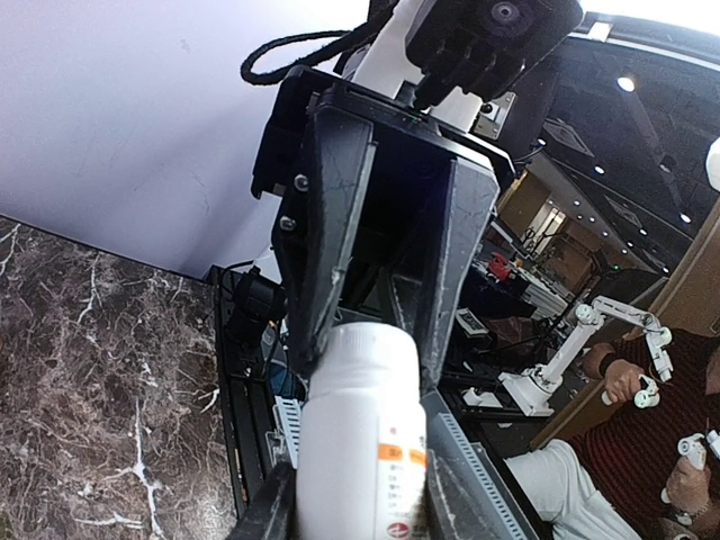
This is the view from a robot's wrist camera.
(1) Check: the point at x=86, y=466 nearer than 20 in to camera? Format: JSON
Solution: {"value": true}
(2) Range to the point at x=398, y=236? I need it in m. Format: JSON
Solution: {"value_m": 0.164}
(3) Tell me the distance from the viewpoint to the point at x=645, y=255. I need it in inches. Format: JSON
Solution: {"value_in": 171.3}
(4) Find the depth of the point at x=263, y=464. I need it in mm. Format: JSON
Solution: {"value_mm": 446}
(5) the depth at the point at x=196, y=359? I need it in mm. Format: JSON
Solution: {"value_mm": 540}
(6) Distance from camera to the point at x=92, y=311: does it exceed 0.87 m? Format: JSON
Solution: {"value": false}
